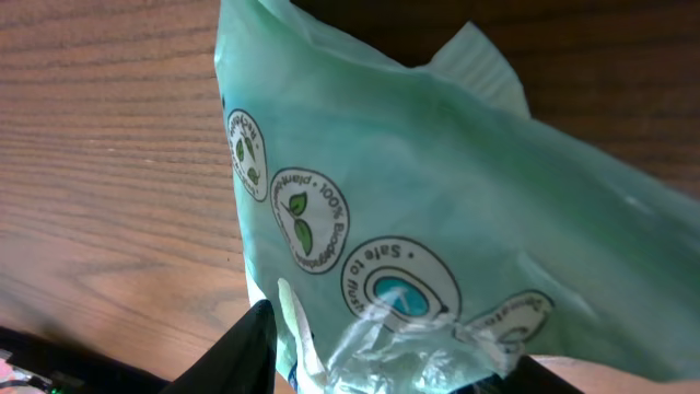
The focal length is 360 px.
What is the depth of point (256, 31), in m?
0.061
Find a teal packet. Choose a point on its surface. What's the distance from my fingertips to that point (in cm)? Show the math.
Where the fingertips would meet: at (346, 325), depth ≈ 9.5 cm
Teal packet: at (463, 245), depth ≈ 5.5 cm
Forward = object depth - fingertip depth = 5.5 - 9.5 = -4.0 cm
Right of the fingertips ≈ 1.8 cm
Down from the fingertips ≈ -2.7 cm
Total distance = sqrt(forward^2 + right^2 + down^2) = sqrt((-4.0)^2 + 1.8^2 + (-2.7)^2) = 5.2 cm
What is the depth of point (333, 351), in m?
0.071
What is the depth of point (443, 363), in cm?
6.3
